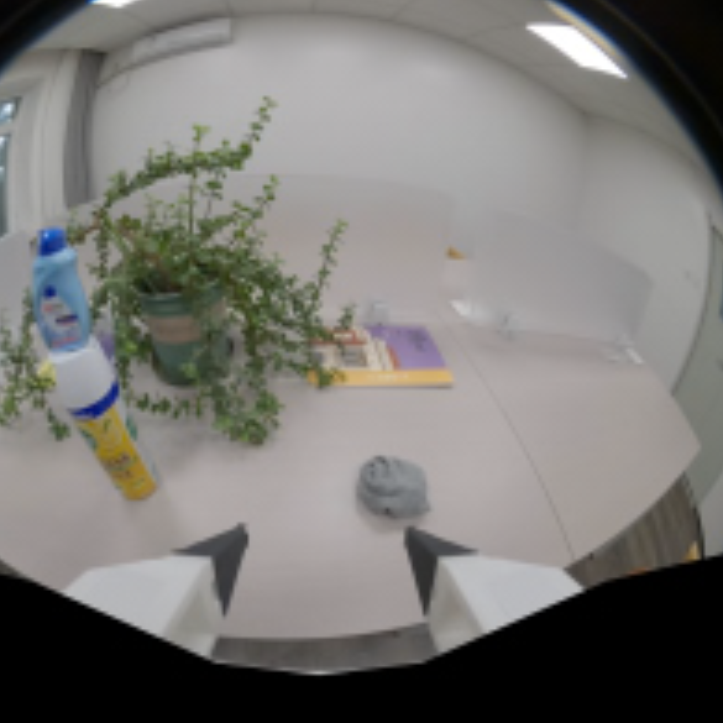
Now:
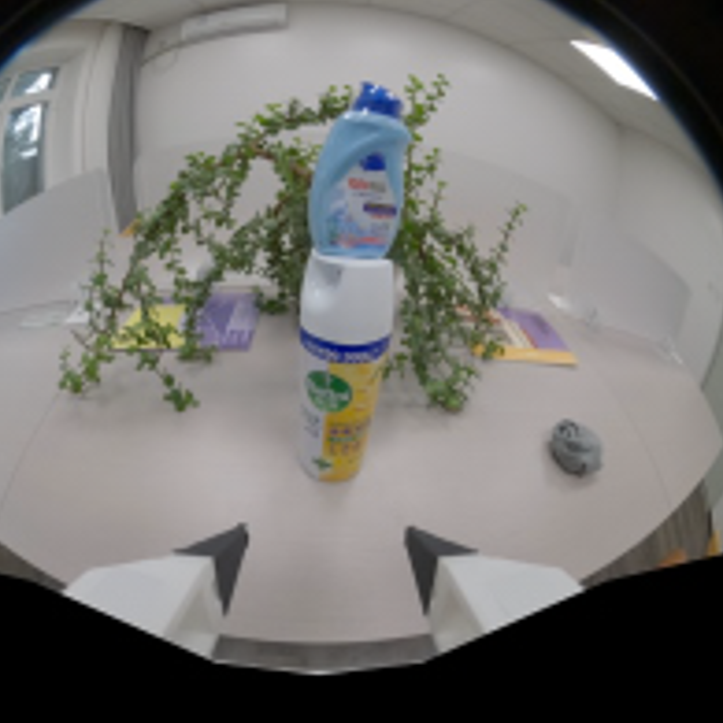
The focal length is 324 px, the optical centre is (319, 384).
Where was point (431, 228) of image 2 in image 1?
[238, 268]
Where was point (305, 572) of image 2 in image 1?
[102, 562]
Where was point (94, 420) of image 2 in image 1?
[13, 445]
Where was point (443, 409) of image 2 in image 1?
[243, 443]
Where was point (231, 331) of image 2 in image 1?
hidden
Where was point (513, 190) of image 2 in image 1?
[374, 201]
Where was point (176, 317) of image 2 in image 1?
hidden
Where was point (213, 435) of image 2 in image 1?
[72, 459]
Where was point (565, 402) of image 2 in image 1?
[411, 429]
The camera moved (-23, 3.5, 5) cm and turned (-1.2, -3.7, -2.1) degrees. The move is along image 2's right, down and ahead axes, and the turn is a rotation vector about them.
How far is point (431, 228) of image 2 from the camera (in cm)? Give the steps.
Same point in image 1: (238, 268)
Lens distortion: too large to triangulate
Estimated depth ≈ 38.0 cm
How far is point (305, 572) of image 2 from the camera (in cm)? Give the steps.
Same point in image 1: (102, 562)
Lens distortion: too large to triangulate
Estimated depth ≈ 23.9 cm
